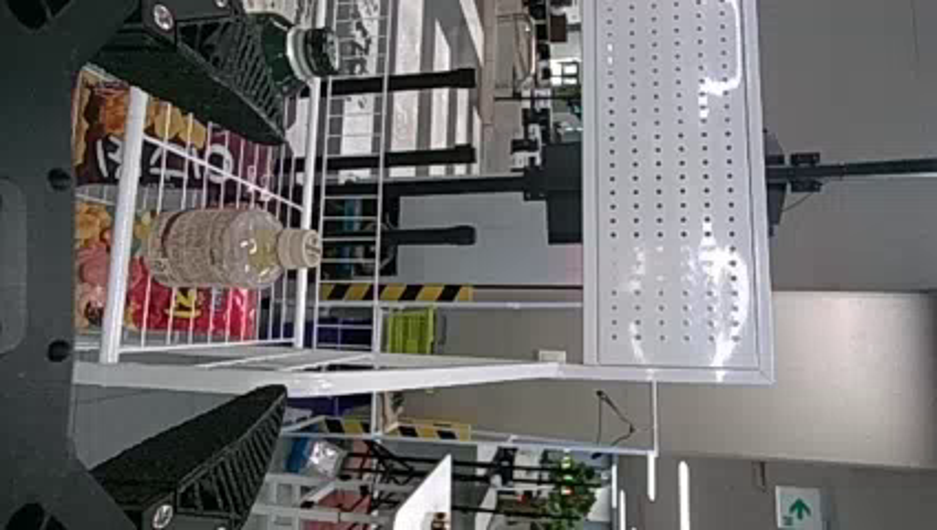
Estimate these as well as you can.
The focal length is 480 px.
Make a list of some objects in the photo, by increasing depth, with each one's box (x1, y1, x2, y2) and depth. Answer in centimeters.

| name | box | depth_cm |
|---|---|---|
| clear plastic bottle | [146, 210, 320, 289] | 35.4 |
| dark green bottle | [256, 13, 338, 95] | 38.4 |
| white perforated metal panel | [583, 0, 771, 382] | 51.8 |

